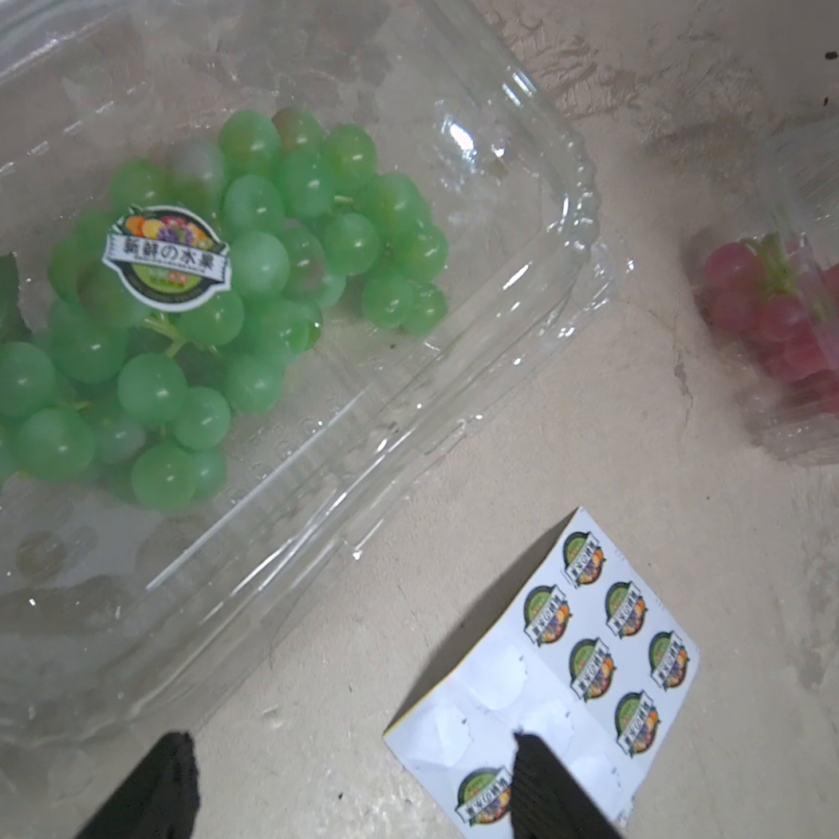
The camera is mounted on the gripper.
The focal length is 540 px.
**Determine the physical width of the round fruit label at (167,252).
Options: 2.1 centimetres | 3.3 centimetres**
2.1 centimetres

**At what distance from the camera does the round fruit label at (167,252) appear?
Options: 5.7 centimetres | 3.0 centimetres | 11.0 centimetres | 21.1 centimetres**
11.0 centimetres

